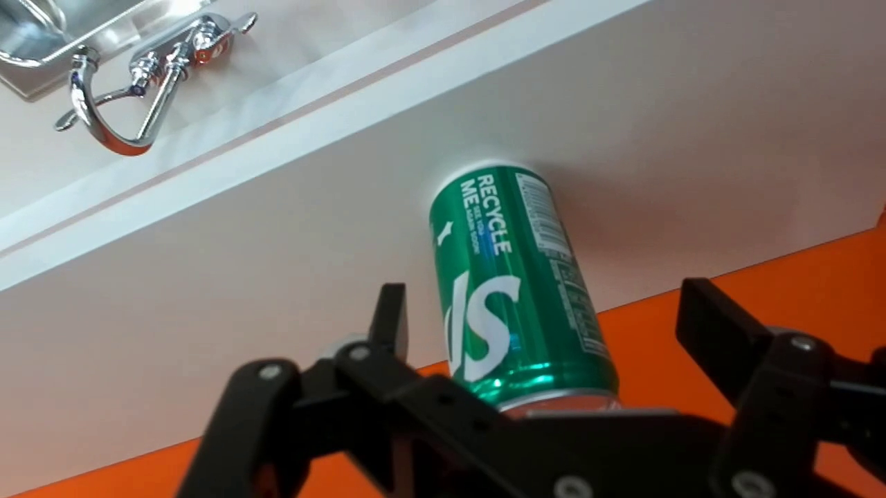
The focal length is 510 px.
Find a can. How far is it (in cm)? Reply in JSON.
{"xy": [513, 277], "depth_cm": 16.7}
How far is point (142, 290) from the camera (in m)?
0.250
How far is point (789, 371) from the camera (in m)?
0.097
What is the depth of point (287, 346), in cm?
31.0
